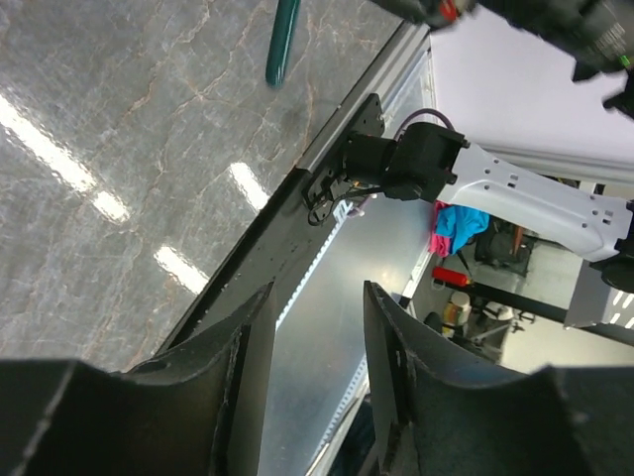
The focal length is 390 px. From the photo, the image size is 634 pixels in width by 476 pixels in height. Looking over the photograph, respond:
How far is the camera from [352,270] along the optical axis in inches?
25.64

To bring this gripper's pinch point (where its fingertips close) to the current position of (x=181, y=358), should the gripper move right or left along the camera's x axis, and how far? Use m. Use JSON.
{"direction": "left", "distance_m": 0.026}

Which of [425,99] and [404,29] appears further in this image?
[425,99]

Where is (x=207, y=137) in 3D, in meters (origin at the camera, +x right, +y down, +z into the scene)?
(-0.100, -0.089, 0.336)

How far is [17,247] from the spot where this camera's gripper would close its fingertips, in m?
0.208

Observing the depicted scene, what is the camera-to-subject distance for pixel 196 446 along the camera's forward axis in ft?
0.205

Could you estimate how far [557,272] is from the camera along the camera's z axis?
12.077ft

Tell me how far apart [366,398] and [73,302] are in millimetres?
747

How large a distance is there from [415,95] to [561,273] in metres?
3.713

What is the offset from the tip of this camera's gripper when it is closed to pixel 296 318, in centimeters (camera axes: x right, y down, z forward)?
(-3.5, 9.1, 39.0)

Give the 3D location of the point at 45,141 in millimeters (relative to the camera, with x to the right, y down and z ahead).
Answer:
(-170, -60, 235)

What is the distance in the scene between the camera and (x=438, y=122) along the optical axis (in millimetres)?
797

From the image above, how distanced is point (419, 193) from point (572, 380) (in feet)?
1.389

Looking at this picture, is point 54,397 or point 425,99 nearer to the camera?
point 54,397

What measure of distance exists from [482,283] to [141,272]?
4.009 meters

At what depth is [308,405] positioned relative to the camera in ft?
2.116

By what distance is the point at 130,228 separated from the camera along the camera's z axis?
0.298 meters

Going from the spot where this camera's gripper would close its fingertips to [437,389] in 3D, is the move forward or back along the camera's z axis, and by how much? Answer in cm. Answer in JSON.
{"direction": "back", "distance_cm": 9.6}

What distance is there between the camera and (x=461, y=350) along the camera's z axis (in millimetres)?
85

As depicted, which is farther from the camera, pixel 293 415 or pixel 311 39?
pixel 293 415

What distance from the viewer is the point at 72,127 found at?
246 mm

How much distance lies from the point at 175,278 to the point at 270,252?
0.418 feet

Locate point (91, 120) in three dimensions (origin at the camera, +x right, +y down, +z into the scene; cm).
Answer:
(-15.3, -7.9, 25.5)

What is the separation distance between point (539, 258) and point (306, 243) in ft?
12.628

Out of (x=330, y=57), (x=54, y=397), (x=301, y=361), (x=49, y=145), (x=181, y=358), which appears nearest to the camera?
(x=54, y=397)

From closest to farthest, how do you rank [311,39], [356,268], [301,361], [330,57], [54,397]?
[54,397] → [311,39] → [330,57] → [301,361] → [356,268]

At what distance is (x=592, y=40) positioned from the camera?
21.5 centimetres
